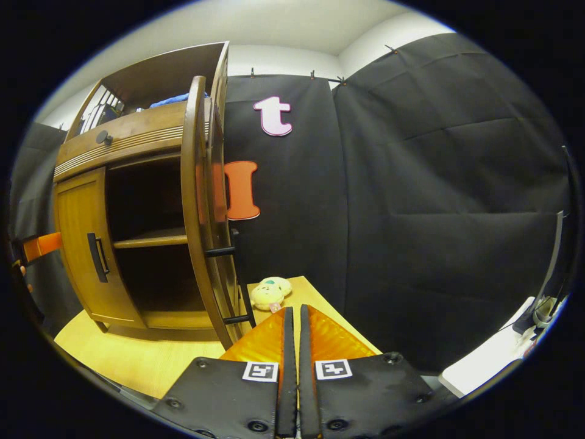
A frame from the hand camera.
I'm wondering how far the point at 297,205 is from the point at 353,279.
(A) 1.241 metres (B) 0.583 metres (C) 2.642 metres

B

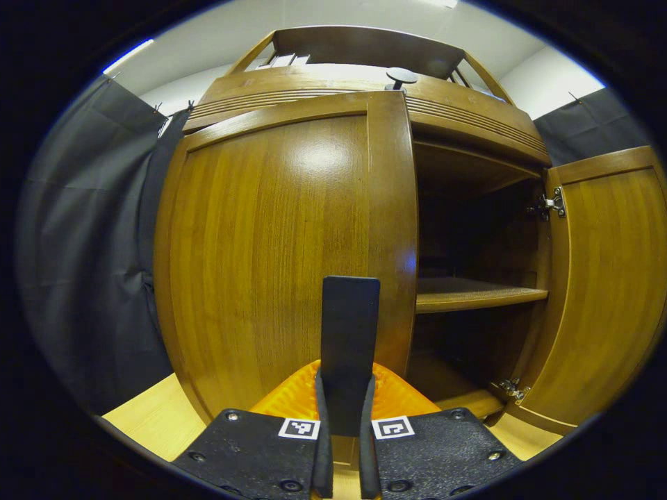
I'm wondering how far the point at 365,212 is from the point at 405,151.
(A) 0.063 metres (B) 0.014 metres (C) 0.029 metres

A

